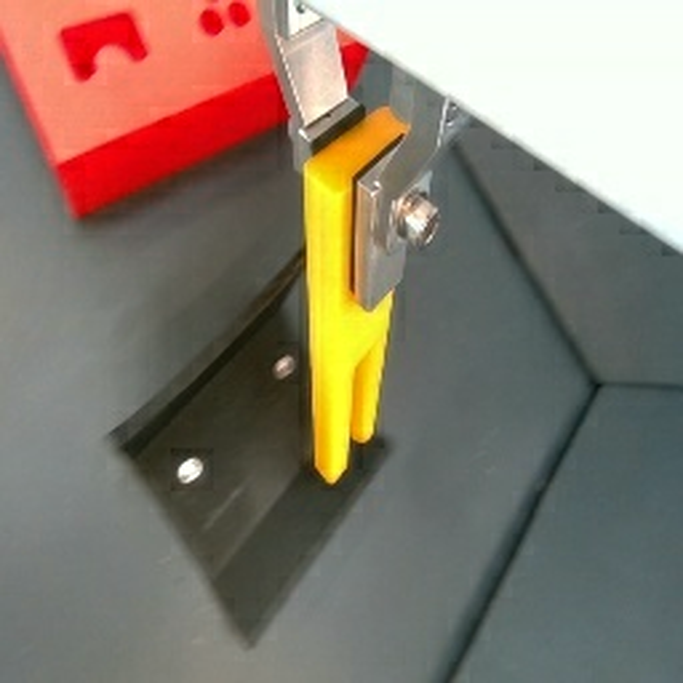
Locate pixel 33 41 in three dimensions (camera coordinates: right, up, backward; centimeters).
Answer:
(-16.2, 12.2, -22.3)

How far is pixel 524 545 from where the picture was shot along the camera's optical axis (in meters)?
0.315

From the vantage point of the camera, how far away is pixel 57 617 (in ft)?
0.716

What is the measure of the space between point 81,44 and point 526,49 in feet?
0.881

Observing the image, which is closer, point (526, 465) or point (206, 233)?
point (206, 233)

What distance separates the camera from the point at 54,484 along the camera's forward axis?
0.752 ft

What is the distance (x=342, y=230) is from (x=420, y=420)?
21.0cm

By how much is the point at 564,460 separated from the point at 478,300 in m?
0.123

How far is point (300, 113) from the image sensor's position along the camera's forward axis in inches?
5.05

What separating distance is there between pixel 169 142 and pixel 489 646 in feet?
1.076

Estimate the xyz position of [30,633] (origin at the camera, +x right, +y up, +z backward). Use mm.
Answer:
(-156, -113, -213)

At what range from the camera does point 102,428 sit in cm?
24.3

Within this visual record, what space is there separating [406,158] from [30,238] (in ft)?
0.806

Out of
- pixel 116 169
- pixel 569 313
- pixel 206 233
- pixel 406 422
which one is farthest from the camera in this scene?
pixel 569 313

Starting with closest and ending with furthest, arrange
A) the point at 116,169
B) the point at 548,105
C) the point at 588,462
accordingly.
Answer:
the point at 548,105
the point at 116,169
the point at 588,462

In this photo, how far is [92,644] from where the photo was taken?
0.725 ft

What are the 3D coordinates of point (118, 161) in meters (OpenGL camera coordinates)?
(-0.127, 0.080, -0.244)

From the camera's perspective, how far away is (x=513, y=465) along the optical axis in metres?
0.340

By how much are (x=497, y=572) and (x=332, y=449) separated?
0.594 feet

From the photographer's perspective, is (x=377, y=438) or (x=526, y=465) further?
(x=526, y=465)

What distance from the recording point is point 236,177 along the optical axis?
30.4 cm

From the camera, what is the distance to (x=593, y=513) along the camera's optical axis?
31.6 centimetres

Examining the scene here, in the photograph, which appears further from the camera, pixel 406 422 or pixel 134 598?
pixel 406 422
